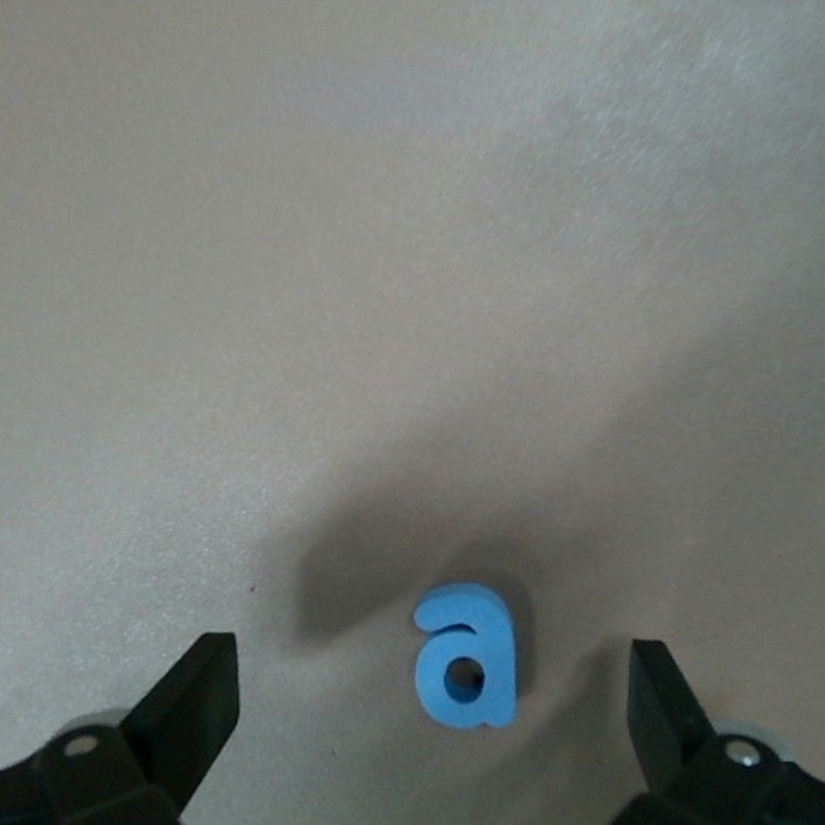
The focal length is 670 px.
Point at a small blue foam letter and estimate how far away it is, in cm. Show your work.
Pixel: (464, 619)
Opposite edges: (463, 583), (467, 727)
Size in the image = sqrt((467 - 463)^2 + (727 - 583)^2) = 144 px
Actual size ≈ 3.4 cm
Depth = focal length * actual size / size in the image = 670 * 3.4 / 144 = 15.8 cm
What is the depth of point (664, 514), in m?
0.160
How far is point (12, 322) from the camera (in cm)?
16.2
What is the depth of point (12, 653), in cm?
16.9
